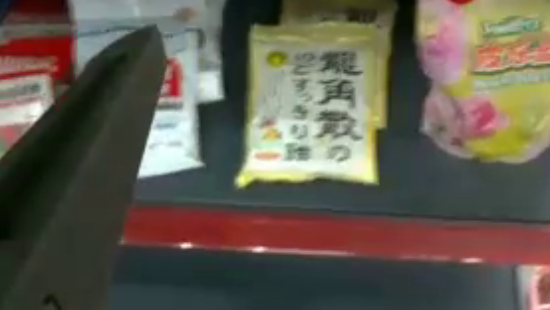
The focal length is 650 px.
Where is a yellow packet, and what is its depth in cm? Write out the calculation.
Pixel: (312, 102)
Edges: (249, 104), (370, 104)
Span in the image = 370 - 249 = 121 px
Physical span: about 12.1 cm
Depth = focal length * physical span / span in the image = 650 * 12.1 / 121 = 65.0 cm
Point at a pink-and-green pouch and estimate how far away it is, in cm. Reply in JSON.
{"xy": [513, 40], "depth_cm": 55.2}
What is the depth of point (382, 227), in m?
0.609
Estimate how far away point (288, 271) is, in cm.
97.8
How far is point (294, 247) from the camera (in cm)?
62.0
